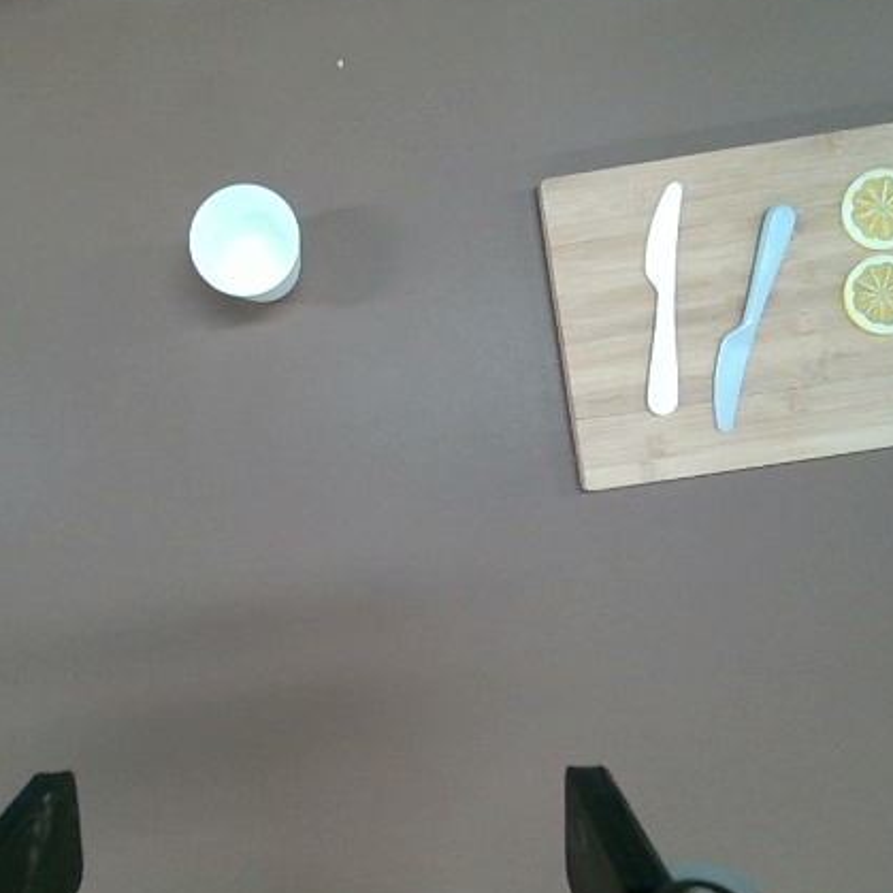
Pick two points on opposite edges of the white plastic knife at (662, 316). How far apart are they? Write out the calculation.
Actual span ≈ 16.6 cm
Edge pixels: (661, 414), (664, 192)
Apparent span = √((664 − 661)² + (414 − 192)²) = 222 px
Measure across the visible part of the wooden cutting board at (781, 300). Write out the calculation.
Actual span ≈ 23.7 cm
Edge pixels: (758, 145), (805, 456)
Apparent span = √((805 − 758)² + (456 − 145)²) = 315 px
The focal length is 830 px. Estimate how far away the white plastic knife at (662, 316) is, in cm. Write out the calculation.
Depth = focal length × actual span ÷ apparent span = 830 × 16.6 ÷ 222 = 62.1 cm
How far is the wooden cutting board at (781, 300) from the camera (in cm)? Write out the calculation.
Depth = focal length × actual span ÷ apparent span = 830 × 23.7 ÷ 315 = 62.4 cm
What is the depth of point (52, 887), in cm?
13.8
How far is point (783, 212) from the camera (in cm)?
60.8
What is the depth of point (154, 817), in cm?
66.4
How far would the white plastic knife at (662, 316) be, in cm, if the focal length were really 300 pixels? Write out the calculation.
Depth = focal length × actual span ÷ apparent span = 300 × 16.6 ÷ 222 = 22.4 cm
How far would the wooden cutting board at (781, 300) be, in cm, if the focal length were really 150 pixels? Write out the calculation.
Depth = focal length × actual span ÷ apparent span = 150 × 23.7 ÷ 315 = 11.3 cm
